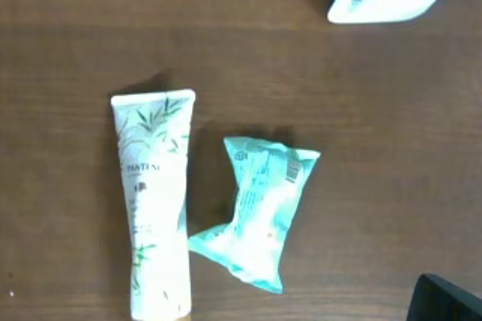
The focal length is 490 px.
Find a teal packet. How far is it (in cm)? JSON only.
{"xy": [242, 243], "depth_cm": 38.1}
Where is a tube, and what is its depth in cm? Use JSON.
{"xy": [152, 116], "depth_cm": 41.2}
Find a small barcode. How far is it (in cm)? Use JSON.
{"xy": [293, 162], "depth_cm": 40.2}
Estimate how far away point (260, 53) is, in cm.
45.1
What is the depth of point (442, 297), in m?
0.09
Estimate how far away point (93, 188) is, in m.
0.43
